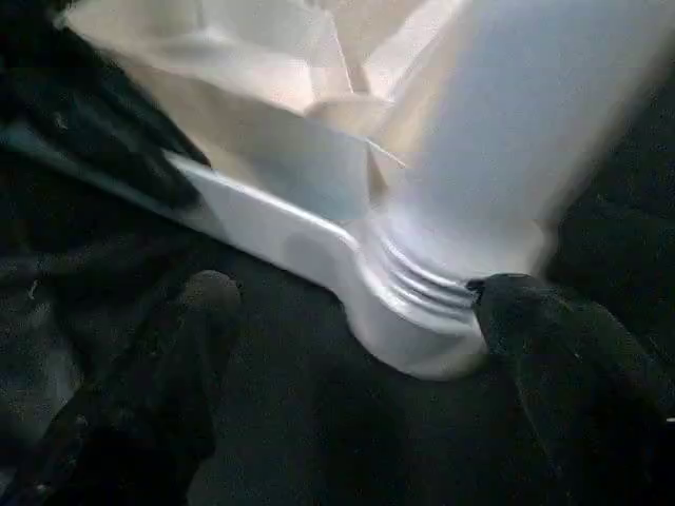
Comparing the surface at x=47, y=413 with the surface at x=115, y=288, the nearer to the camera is the surface at x=47, y=413.
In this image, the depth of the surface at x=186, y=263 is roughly 19 cm.
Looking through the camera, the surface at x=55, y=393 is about 15 cm away.
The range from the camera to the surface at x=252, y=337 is 17 cm.
